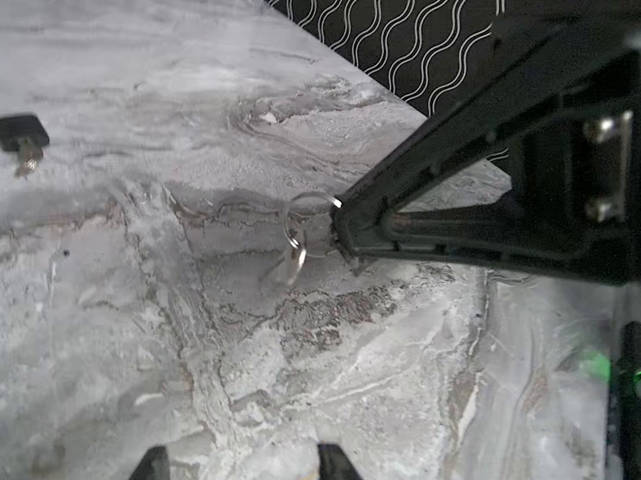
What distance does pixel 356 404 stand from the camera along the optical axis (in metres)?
0.262

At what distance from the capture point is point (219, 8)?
62.1 cm

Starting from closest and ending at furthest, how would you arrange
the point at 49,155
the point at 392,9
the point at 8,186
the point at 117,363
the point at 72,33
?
the point at 117,363
the point at 8,186
the point at 49,155
the point at 72,33
the point at 392,9

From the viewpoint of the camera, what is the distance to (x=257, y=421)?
223 mm

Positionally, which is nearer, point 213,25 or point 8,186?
point 8,186

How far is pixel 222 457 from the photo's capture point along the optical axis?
7.93 inches

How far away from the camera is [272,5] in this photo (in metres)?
0.798

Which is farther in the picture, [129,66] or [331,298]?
[129,66]

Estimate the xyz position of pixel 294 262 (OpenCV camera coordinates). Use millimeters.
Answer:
(-24, 17, 320)

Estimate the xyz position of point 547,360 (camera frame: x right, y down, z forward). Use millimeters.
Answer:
(188, 97, 385)

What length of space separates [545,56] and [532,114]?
0.60 inches

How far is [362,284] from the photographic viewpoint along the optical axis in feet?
1.116

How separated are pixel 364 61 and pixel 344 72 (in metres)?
0.114

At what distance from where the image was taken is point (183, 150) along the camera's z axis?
350mm

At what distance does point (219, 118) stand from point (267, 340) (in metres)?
0.246

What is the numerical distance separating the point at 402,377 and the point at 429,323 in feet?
0.213

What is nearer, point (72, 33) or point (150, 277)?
point (150, 277)

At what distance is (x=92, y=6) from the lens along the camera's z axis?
44.8 centimetres

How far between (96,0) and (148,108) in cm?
22.4

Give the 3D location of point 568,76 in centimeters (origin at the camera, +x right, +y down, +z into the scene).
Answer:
(5.6, -3.6, 10.5)

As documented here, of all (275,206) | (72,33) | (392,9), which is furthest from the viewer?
(392,9)

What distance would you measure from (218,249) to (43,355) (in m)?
0.135

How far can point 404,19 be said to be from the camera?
682 millimetres
